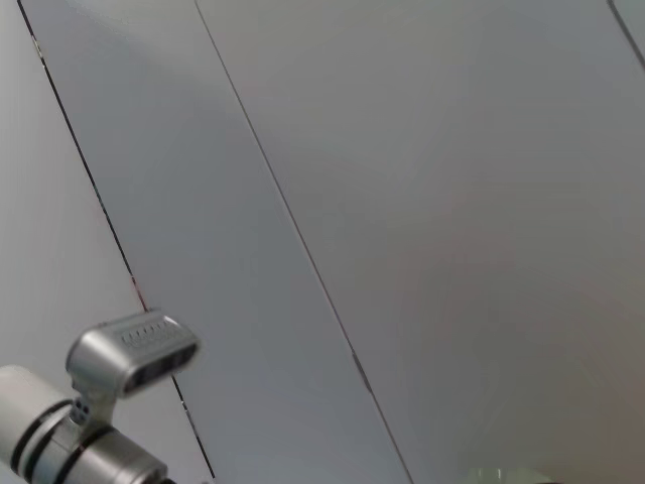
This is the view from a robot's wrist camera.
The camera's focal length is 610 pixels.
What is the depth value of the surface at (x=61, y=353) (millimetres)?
893 millimeters
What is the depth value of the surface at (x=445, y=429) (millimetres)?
636 millimeters
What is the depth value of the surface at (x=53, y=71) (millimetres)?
1019 millimeters
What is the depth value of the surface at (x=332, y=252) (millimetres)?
688 millimeters
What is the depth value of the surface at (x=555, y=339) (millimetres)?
533 millimeters
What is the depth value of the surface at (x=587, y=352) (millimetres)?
517 millimeters
